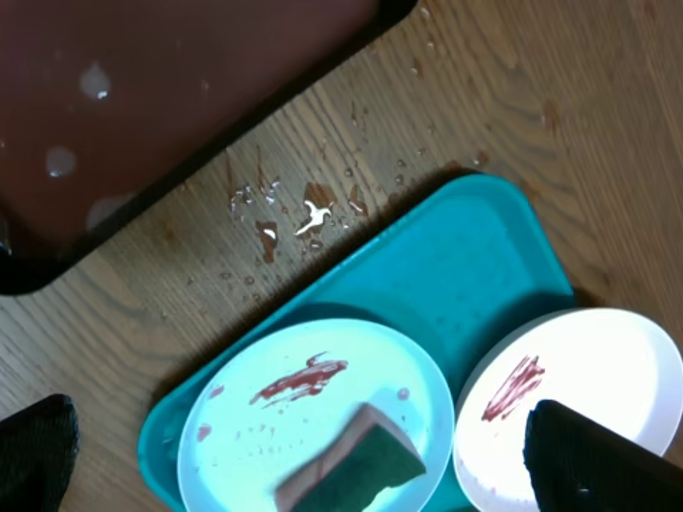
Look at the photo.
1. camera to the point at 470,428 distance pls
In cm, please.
Close to 35.1 cm.
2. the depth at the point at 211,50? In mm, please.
Roughly 243 mm.
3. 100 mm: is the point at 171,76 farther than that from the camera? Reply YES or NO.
YES
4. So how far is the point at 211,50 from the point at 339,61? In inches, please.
roughly 2.8 in
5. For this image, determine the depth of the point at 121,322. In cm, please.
Depth: 26.3 cm.
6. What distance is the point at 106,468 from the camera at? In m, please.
Depth: 0.279 m.
